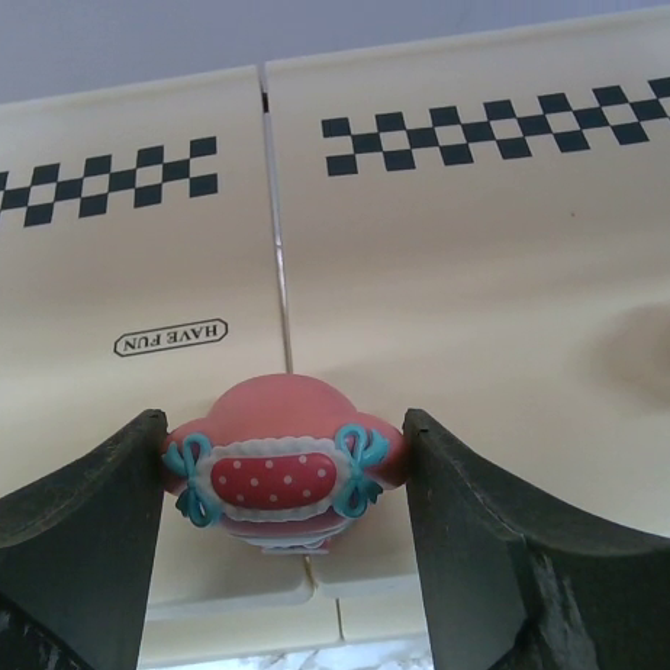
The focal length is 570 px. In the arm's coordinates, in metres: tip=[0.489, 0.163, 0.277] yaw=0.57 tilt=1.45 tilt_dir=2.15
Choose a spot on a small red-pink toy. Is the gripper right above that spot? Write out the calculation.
Small red-pink toy: at (284, 463)
Spot straight below the gripper: (286, 426)
Offset right in the picture ≈ 0.004 m
Offset up in the picture ≈ -0.020 m
Picture right, in the arm's axes = (cos(yaw), sin(yaw)) = (cos(0.57), sin(0.57)) = (0.842, 0.540)
Picture up, in the arm's axes = (-sin(yaw), cos(yaw)) = (-0.540, 0.842)
Move = offset right · picture right + offset up · picture up = 0.004 · (0.842, 0.540) + (-0.020) · (-0.540, 0.842) = (0.014, -0.015) m
Target = tip + move = (0.489, 0.163) + (0.014, -0.015) = (0.503, 0.148) m
Length of the move = √(0.014² + (-0.015)²) = 0.021 m
Lined up (within 0.02 m)? 0.021 ≥ 0.02, so no
